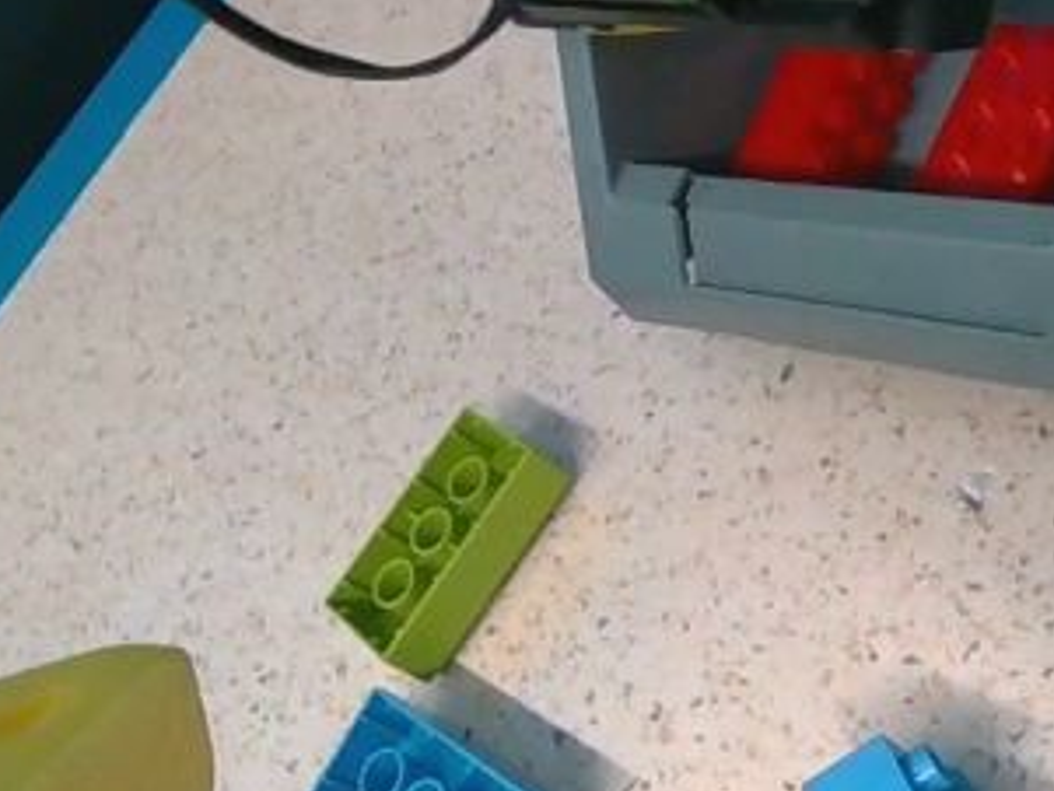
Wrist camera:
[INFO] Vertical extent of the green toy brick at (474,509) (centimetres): 2
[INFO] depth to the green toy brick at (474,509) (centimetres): 36
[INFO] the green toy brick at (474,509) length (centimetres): 6
